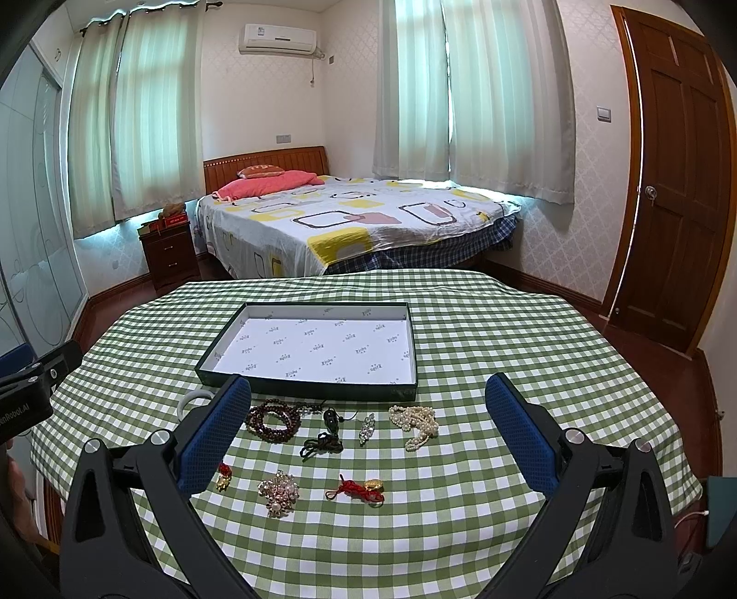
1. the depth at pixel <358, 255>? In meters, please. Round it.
0.89 meters
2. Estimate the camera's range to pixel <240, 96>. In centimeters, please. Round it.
206 centimeters
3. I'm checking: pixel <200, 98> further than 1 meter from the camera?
Yes
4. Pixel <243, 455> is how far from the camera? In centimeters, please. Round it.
28 centimeters
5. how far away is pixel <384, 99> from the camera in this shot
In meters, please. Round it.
1.91 meters
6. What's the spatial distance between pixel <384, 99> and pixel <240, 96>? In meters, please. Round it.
1.44 meters
